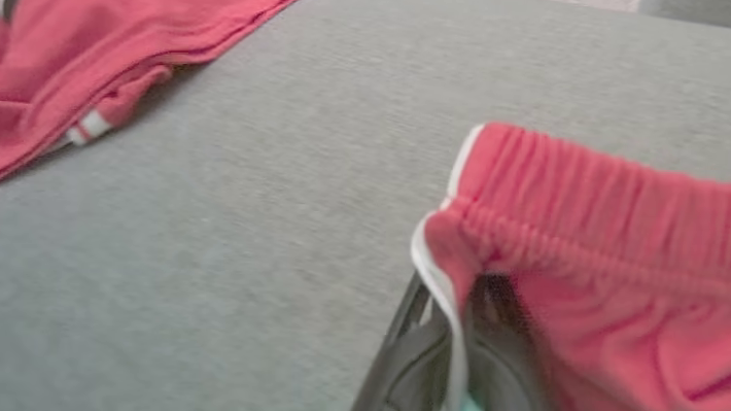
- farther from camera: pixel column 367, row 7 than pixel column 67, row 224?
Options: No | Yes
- Yes
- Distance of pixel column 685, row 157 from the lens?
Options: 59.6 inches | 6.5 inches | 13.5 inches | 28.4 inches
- 6.5 inches
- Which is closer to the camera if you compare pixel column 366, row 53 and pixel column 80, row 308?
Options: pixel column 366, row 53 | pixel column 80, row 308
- pixel column 80, row 308
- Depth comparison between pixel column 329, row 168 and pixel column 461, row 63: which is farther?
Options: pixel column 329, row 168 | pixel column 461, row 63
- pixel column 461, row 63
